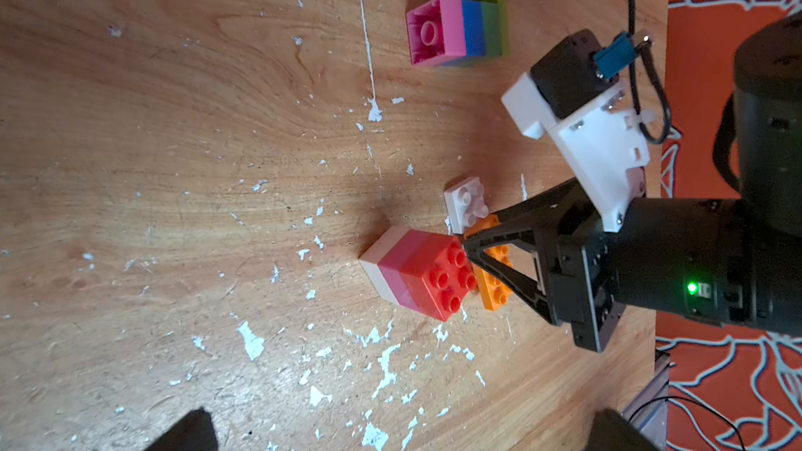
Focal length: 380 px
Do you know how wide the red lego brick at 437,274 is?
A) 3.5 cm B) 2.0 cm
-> A) 3.5 cm
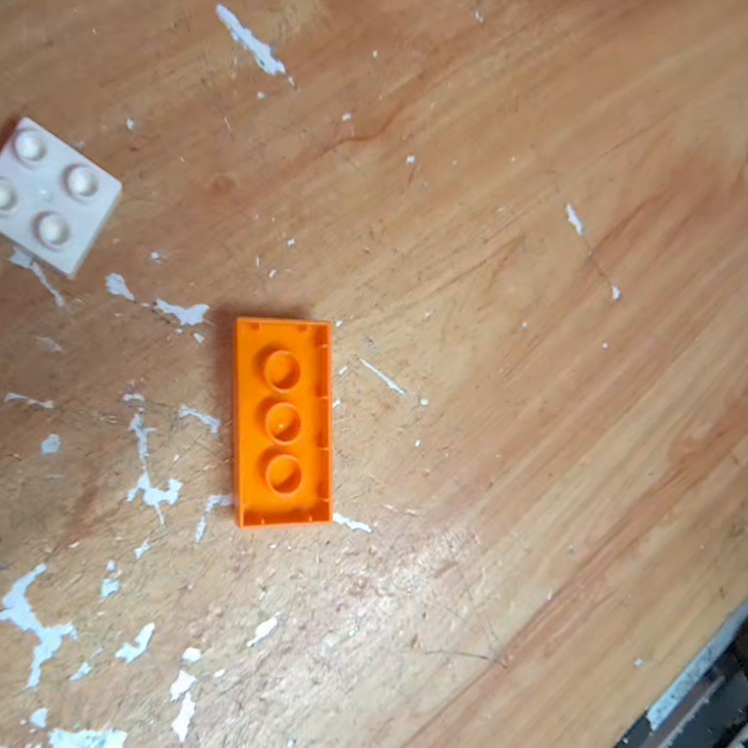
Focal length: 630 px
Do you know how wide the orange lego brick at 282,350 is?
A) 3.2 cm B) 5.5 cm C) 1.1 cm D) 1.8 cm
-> A) 3.2 cm
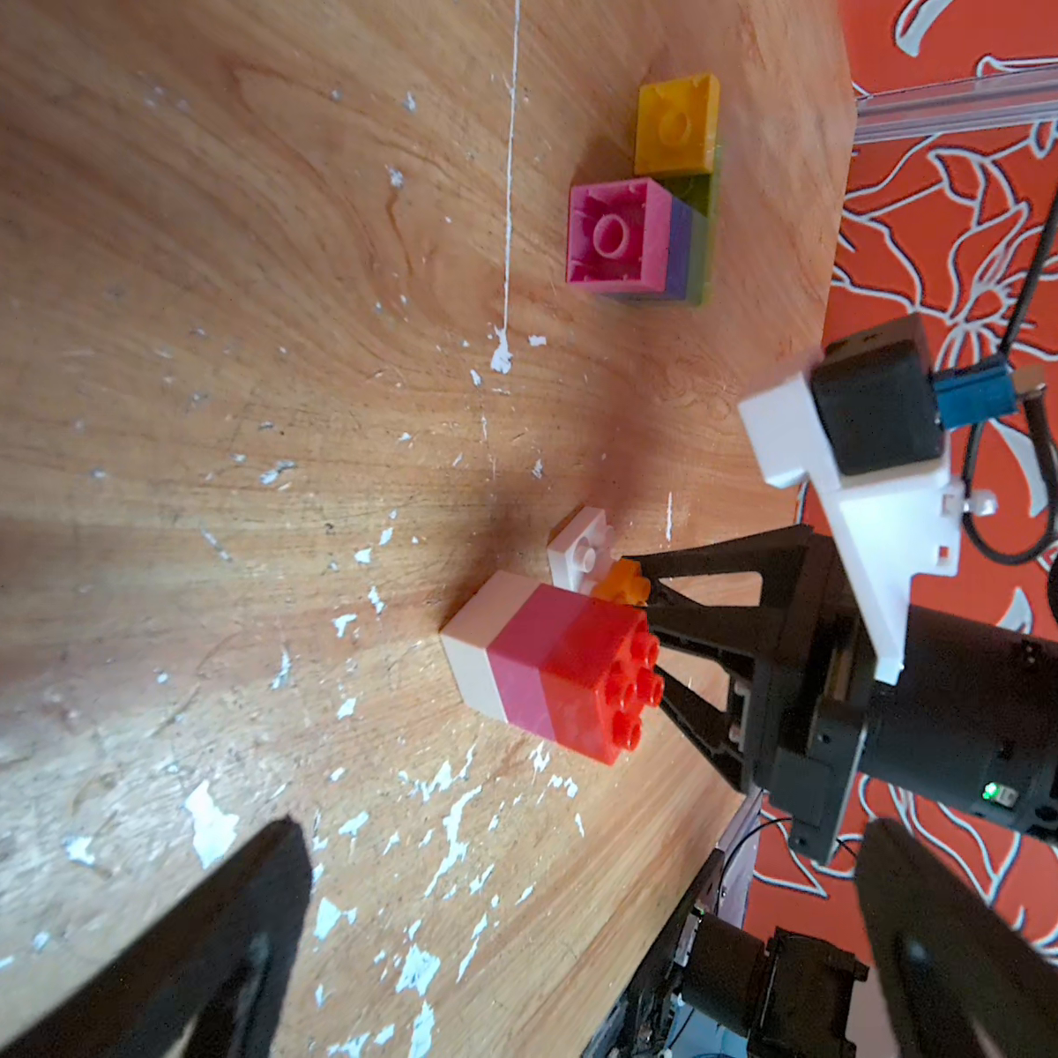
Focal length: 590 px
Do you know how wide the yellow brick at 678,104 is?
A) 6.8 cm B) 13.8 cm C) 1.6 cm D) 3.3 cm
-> D) 3.3 cm
